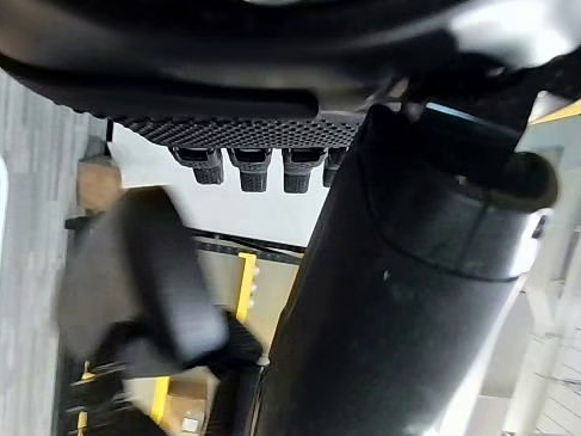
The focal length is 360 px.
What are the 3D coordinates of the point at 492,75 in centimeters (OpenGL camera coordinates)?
(3.0, 2.1, -5.5)

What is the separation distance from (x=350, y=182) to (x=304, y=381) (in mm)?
48

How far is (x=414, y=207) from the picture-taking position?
0.061 meters

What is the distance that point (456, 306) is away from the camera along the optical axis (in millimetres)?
67

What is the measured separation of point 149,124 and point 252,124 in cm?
2.3

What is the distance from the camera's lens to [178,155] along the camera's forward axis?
0.117m

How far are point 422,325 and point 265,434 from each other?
59 millimetres

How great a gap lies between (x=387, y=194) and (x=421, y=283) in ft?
0.059

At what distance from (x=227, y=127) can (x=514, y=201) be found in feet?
0.196

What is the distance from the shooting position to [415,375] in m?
0.075

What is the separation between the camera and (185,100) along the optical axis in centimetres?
6.3

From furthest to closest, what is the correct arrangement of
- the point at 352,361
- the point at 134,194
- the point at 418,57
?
1. the point at 134,194
2. the point at 352,361
3. the point at 418,57

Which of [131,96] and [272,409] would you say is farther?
[272,409]

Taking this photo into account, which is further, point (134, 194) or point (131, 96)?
point (134, 194)

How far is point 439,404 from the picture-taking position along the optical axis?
8.1 cm

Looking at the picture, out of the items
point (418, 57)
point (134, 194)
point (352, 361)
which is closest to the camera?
point (418, 57)

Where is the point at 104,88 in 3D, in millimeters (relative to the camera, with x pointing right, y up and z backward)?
(-32, 22, -60)

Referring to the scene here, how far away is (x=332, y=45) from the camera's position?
0.051 metres

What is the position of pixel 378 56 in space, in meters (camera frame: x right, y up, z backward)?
(0.013, 0.023, -0.052)

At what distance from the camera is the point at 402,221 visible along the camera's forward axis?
0.063 metres

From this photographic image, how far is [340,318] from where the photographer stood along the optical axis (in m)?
0.075

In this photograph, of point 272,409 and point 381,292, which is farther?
point 272,409

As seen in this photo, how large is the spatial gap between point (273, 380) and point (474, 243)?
0.061 metres
